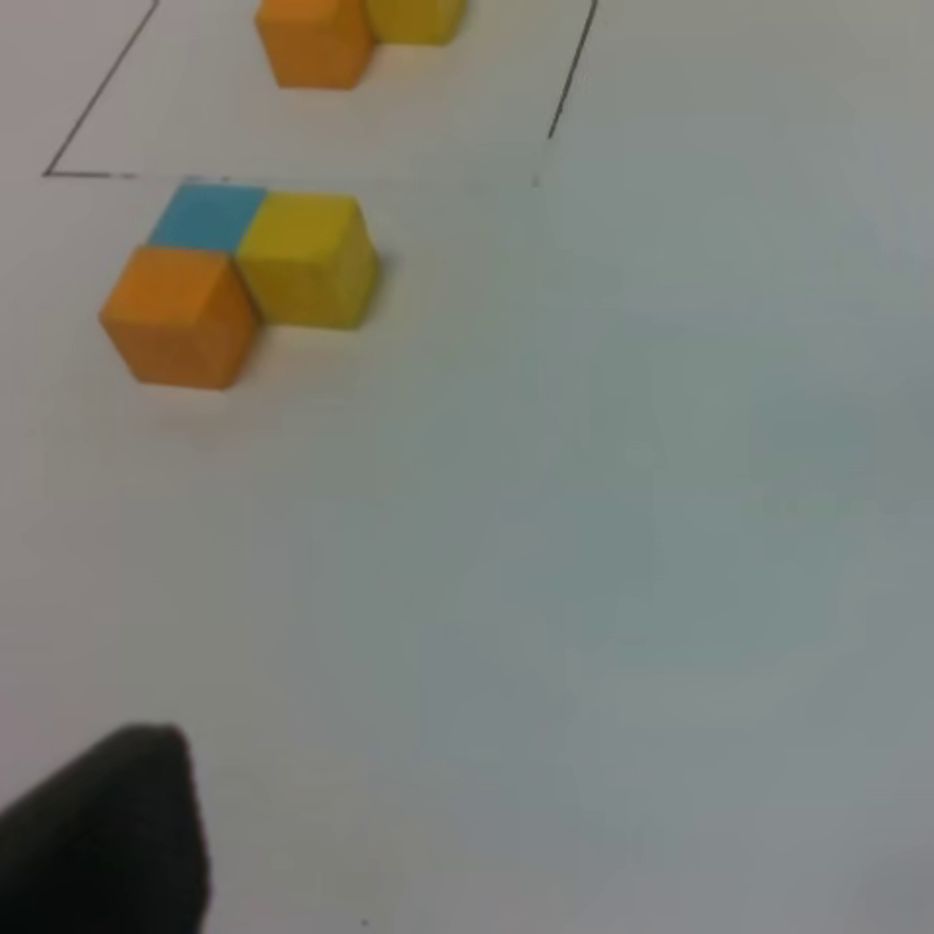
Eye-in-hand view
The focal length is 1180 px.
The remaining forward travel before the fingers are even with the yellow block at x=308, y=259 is 36.2 centimetres.
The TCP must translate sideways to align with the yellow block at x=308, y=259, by 11.3 centimetres to the left.
